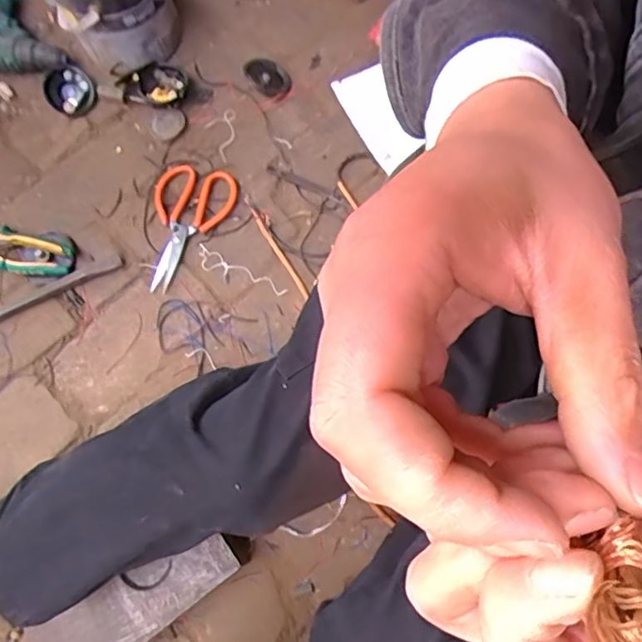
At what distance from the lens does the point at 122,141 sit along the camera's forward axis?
0.817 metres

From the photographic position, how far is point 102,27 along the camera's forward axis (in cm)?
75.9

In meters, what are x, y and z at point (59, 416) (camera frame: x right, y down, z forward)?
(-0.321, 0.117, 0.723)

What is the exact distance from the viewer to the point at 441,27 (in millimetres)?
235

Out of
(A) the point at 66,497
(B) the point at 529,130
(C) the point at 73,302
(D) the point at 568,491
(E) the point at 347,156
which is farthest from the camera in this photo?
(E) the point at 347,156

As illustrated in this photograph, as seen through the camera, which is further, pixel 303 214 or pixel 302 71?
pixel 302 71

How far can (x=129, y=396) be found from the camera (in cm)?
72.9

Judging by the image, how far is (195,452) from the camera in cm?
43.4

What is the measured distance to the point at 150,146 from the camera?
819 mm

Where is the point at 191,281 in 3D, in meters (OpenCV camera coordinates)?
(-0.168, -0.051, 0.767)

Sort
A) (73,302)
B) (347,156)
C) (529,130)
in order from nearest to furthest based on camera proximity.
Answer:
(529,130) → (73,302) → (347,156)

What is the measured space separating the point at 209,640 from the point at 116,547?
26.2 cm

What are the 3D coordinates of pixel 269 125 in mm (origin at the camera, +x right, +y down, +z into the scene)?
(-73, -279, 843)

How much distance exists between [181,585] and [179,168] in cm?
52.1

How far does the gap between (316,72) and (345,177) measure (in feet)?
0.631

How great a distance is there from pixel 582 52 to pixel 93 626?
0.659m

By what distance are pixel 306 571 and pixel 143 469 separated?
30.2 cm

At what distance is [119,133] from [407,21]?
2.120ft

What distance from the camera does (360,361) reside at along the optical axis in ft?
0.363

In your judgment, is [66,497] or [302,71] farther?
[302,71]

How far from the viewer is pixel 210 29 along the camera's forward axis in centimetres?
88.0

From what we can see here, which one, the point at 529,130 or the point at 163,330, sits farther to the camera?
the point at 163,330

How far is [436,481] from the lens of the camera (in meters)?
0.103
